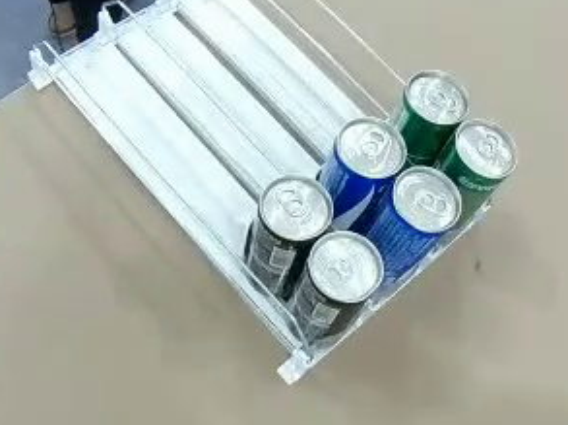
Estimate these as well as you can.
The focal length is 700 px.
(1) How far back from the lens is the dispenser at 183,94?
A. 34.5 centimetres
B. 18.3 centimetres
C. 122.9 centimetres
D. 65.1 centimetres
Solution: D. 65.1 centimetres
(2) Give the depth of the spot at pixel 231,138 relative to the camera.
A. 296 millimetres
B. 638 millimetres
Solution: B. 638 millimetres
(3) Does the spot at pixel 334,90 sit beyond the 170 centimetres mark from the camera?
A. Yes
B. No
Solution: B. No
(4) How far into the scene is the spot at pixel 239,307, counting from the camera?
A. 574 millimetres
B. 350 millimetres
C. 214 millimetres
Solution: A. 574 millimetres
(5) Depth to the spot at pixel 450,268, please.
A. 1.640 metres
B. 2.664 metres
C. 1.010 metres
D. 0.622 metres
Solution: D. 0.622 metres
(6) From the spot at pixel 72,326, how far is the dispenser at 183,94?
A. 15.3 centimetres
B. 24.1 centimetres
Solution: B. 24.1 centimetres
